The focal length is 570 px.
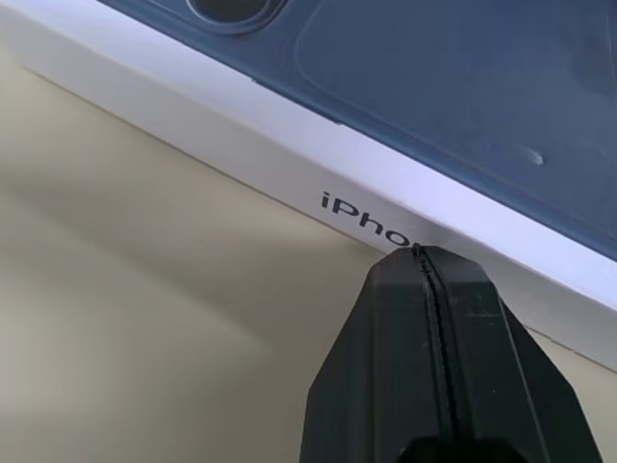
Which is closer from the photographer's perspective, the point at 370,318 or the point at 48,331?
the point at 370,318

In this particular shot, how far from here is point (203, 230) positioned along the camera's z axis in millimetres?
109

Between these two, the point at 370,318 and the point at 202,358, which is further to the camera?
the point at 202,358

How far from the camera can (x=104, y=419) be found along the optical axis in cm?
9.5

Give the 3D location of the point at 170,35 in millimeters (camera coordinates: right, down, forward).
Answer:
(-21, -31, 90)

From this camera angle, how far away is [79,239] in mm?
106

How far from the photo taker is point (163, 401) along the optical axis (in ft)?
0.32

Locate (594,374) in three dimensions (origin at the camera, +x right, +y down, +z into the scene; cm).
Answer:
(5.5, 2.8, 10.4)

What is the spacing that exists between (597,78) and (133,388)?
0.10m

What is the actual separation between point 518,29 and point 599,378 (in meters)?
0.07

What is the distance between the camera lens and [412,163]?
3.38 inches

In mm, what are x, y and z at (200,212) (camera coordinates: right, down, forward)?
(-20, -4, 110)

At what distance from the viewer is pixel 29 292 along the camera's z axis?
0.335 ft

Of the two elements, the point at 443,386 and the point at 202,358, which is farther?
the point at 202,358

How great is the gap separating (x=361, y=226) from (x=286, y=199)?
0.01m

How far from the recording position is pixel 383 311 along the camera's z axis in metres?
0.07

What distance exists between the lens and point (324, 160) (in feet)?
0.28

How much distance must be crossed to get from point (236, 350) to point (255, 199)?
29mm

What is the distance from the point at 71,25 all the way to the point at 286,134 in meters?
0.04

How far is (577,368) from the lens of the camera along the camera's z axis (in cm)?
10.3

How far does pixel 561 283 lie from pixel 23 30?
94 mm
